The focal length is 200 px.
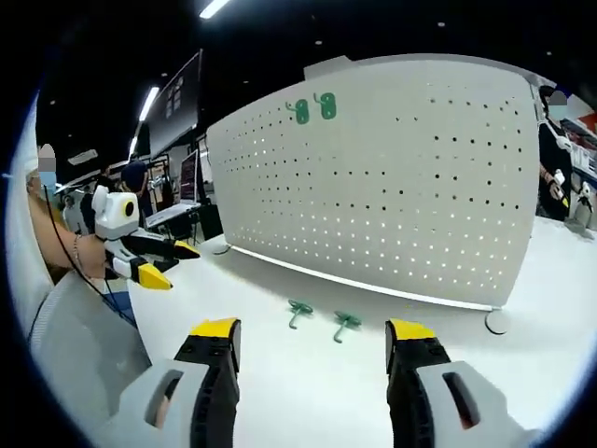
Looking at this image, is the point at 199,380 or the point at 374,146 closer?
the point at 199,380

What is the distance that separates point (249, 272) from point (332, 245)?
211 millimetres

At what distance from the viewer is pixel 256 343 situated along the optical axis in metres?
0.245

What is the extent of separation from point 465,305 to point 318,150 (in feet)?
1.184

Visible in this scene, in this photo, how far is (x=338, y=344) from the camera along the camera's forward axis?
0.233m

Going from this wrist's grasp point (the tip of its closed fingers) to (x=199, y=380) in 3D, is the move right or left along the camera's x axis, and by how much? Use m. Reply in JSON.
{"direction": "left", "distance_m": 0.048}

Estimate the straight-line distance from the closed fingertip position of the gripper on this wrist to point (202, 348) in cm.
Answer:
8.6

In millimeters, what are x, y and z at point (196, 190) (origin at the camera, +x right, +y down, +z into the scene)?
(-493, -168, 744)

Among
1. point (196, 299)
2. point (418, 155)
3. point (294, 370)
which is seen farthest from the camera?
point (196, 299)

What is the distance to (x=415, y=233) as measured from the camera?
26.0 cm

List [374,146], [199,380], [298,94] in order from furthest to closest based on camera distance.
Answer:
1. [298,94]
2. [374,146]
3. [199,380]

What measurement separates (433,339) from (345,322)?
21.1 centimetres

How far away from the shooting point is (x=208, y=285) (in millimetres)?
392

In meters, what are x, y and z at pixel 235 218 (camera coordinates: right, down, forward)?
(-0.202, -0.029, 0.508)

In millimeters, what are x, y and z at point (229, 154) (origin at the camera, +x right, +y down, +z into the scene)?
(-198, -185, 434)

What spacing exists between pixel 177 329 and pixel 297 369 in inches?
8.79

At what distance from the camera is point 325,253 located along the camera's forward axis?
37.1 cm

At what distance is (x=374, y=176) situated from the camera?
10.55 inches

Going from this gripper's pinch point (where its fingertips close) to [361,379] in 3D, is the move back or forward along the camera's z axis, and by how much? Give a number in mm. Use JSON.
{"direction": "forward", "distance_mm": 48}

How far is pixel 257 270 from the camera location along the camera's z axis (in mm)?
444

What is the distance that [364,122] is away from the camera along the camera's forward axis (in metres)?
0.245

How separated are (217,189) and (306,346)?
1.547 ft

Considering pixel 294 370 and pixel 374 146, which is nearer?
pixel 294 370

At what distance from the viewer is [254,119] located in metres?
0.354

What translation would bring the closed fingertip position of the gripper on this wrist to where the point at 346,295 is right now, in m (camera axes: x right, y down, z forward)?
(0.053, 0.061, 0.205)

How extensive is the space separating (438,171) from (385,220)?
0.110m

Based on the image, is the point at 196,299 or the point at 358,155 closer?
the point at 358,155
